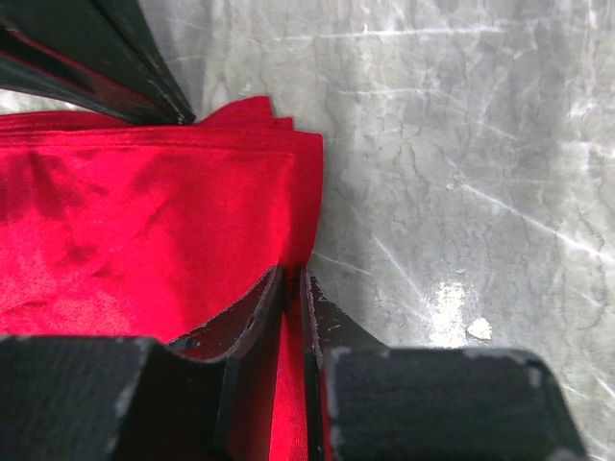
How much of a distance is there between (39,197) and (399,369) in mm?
193

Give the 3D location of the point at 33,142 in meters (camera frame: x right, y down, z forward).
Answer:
(-0.124, -0.041, 0.169)

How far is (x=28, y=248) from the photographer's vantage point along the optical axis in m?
0.174

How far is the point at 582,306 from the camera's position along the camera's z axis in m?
0.144

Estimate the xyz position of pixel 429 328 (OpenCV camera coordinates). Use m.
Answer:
(0.050, 0.039, 0.153)

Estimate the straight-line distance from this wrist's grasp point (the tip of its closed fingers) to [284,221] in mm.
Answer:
23

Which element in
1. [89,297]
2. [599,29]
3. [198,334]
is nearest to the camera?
[198,334]

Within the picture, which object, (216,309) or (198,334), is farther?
(216,309)

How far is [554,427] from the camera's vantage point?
0.029m

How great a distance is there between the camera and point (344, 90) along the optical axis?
15.2 cm

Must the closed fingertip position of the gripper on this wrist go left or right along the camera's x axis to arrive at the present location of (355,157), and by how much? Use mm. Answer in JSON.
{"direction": "right", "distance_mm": 26}

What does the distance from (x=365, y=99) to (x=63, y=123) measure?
0.133 meters

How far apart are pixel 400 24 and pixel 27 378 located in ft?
0.526

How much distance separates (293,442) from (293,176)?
0.115 meters

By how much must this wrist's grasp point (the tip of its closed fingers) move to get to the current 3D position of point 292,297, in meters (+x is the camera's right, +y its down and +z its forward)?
(0.000, 0.009, 0.008)

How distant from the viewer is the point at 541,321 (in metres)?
0.147

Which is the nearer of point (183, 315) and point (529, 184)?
point (529, 184)

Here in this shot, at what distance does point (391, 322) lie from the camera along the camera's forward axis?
0.510 feet

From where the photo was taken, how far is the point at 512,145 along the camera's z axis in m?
0.143

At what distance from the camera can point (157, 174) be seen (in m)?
0.162

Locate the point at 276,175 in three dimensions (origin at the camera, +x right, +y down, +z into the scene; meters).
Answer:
(-0.012, -0.024, 0.156)

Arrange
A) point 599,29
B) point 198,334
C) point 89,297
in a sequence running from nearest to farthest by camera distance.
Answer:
1. point 198,334
2. point 599,29
3. point 89,297

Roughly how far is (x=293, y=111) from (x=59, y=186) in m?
0.113

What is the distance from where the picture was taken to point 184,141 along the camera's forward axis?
0.159 m

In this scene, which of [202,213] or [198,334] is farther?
[202,213]

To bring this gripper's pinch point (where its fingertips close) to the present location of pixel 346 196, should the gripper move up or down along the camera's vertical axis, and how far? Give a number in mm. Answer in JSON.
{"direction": "up", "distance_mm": 33}
